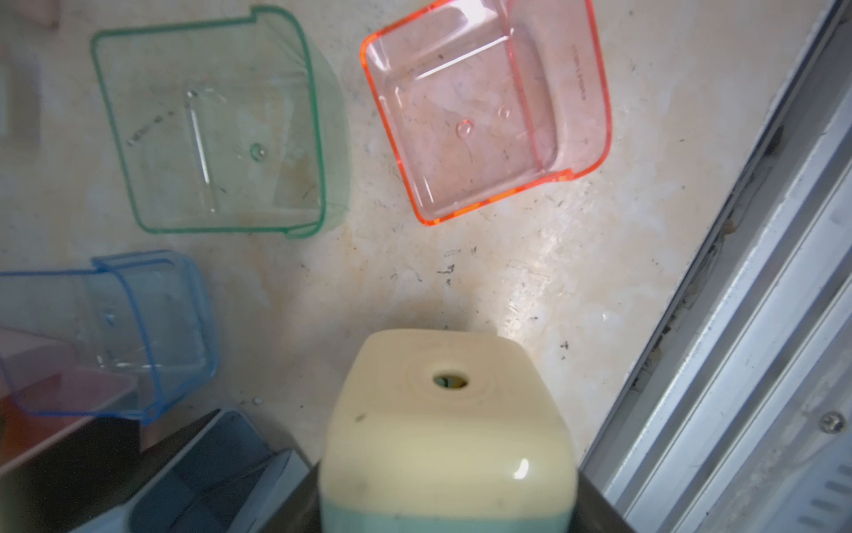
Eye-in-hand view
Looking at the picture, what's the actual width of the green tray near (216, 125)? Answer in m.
0.076
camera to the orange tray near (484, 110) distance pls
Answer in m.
0.106
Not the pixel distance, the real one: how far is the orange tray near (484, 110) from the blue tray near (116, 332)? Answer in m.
0.167
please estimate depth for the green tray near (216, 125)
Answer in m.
0.106
